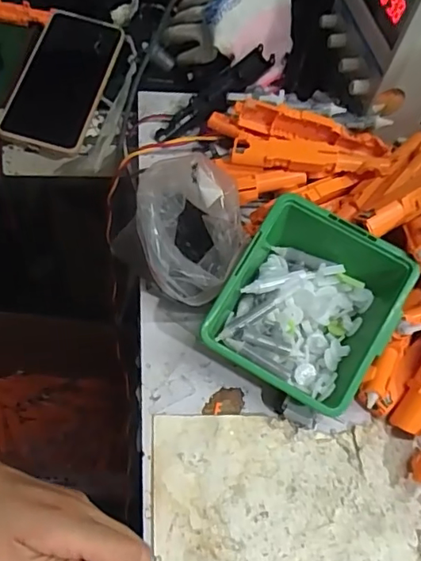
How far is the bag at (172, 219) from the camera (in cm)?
38.4
